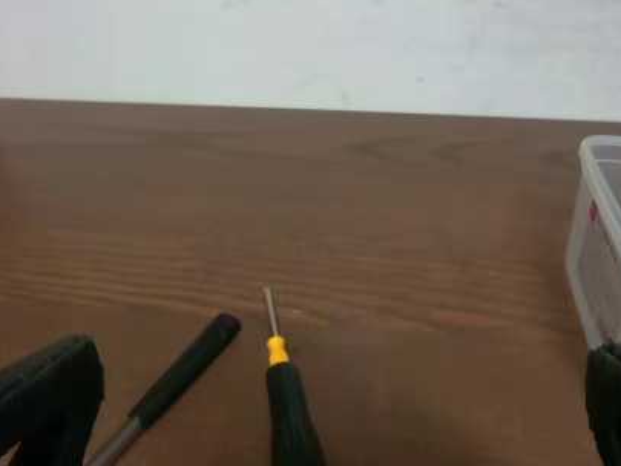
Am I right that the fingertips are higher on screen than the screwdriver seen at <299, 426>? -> yes
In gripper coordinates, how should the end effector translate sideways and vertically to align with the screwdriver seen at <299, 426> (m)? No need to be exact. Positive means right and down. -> (-0.02, 0.14)
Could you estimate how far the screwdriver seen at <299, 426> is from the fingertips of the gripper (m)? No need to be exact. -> 0.18
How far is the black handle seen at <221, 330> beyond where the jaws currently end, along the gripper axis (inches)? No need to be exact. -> 7
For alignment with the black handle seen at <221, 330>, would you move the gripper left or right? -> left
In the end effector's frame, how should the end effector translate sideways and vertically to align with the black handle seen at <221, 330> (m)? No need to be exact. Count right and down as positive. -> (-0.08, 0.14)
